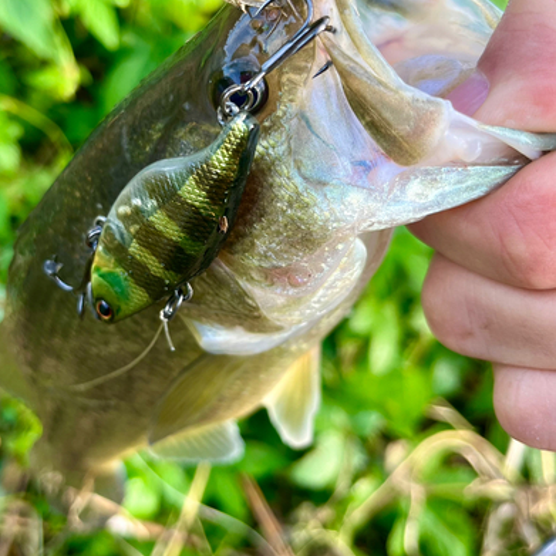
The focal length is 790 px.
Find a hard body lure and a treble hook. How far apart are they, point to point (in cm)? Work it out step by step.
Hard body lure: at (181, 204), depth ≈ 14.6 cm
Treble hook: at (278, 56), depth ≈ 14.2 cm
Difference in the image plane ≈ 3.2 cm
Depth difference = 14.6 - 14.2 = 0.4 cm
Distance = √(difference in the image plane² + depth difference²) = √(3.2² + 0.4²) = 3.2 cm
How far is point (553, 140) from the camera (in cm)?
14.8
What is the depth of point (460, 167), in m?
0.146
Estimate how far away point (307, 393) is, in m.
0.237
